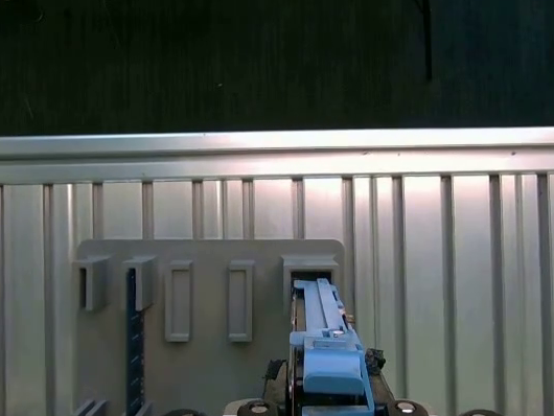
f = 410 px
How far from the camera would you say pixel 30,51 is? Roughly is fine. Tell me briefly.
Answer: Its depth is about 117 cm.
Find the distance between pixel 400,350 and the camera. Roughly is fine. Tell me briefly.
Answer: 32 cm.
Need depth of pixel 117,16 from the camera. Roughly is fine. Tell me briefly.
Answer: Maybe 116 cm.
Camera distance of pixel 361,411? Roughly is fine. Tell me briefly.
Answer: About 11 cm.
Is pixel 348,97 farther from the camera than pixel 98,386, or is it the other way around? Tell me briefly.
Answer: Pixel 348,97 is more distant.
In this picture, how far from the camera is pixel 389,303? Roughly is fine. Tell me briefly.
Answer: Somewhere near 32 cm.
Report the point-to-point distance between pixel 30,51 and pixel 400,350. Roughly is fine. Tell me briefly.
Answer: Best guess: 128 cm.
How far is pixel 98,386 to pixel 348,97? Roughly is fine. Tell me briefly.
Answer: Looks like 99 cm.
